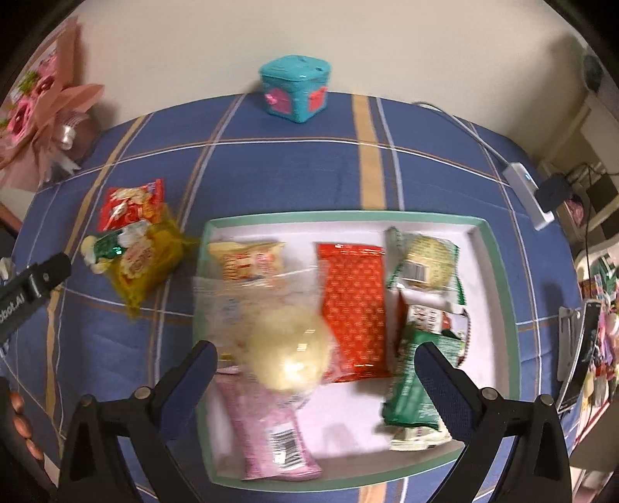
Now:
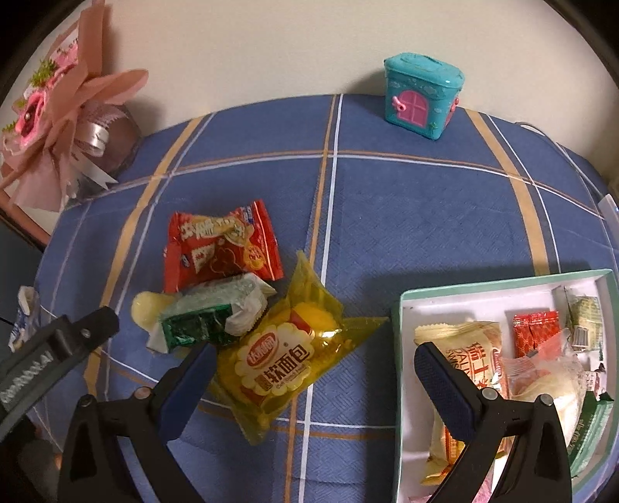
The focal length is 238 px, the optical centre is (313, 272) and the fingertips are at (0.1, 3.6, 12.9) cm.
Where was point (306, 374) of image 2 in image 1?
[151, 265]
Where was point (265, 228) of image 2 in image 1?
[161, 195]
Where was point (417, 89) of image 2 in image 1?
[278, 86]
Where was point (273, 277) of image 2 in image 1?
[158, 221]
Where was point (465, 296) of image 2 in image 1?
[265, 227]
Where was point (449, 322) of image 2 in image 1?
[242, 242]
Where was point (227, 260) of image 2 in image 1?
[134, 213]
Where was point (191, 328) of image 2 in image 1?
[105, 246]
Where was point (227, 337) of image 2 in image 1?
[120, 249]
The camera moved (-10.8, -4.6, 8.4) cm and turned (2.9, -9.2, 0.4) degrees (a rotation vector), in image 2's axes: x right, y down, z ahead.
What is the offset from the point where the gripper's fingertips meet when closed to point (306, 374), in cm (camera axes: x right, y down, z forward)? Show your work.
In image 1: (151, 265)
Lens distortion: too large to triangulate
Estimated depth ≈ 10.8 cm
Right of the camera ≈ -0.3 cm
Down from the camera ≈ 4.9 cm
From the fingertips = (right, down, depth) − fingertips = (-0.3, 4.9, 10.8) − (0.1, 3.6, 12.9) = (-0.4, 1.3, -2.1) cm
Between the fingers? yes
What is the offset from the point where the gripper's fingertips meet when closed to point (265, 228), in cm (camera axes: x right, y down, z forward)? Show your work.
In image 1: (161, 195)
Lens distortion: too large to triangulate
Estimated depth ≈ 17.7 cm
Right of the camera = (x − centre x) × depth / focal length = (265 − 313) × 17.7 / 238 = -3.6 cm
Down from the camera = (y − centre y) × depth / focal length = (228 − 272) × 17.7 / 238 = -3.3 cm
From the fingertips = (right, down, depth) − fingertips = (-3.6, -3.3, 17.7) − (0.1, 3.6, 12.9) = (-3.7, -6.9, 4.8) cm
Between the fingers? no
